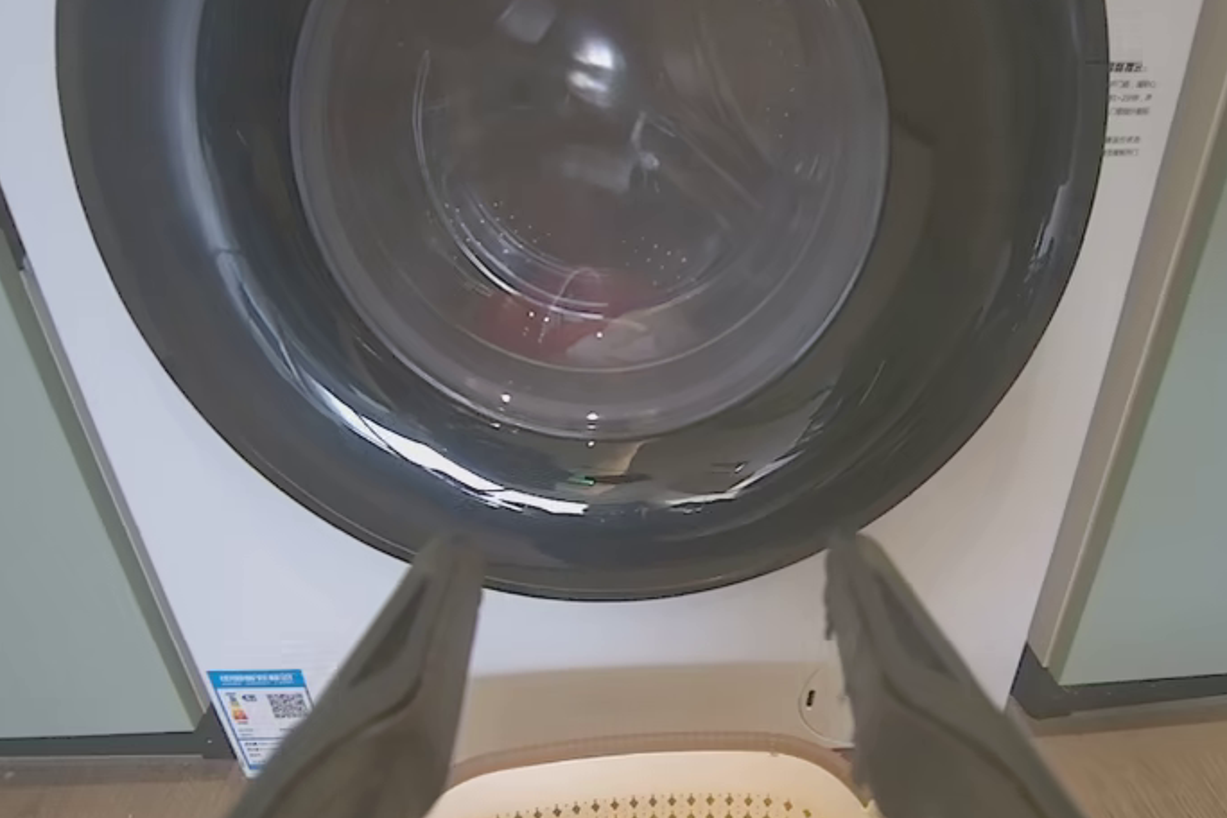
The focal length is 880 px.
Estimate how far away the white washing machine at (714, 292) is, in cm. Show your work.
Physical span ≈ 59.5 cm
Edge pixels: (36, 292), (1123, 292)
Span in pixels = 1123 - 36 = 1087 px
Depth = focal length · physical span / span in pixels = 880 · 59.5 / 1087 = 48.2 cm
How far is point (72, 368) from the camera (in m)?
0.491
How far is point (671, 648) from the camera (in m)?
0.627
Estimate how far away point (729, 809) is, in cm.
58.1
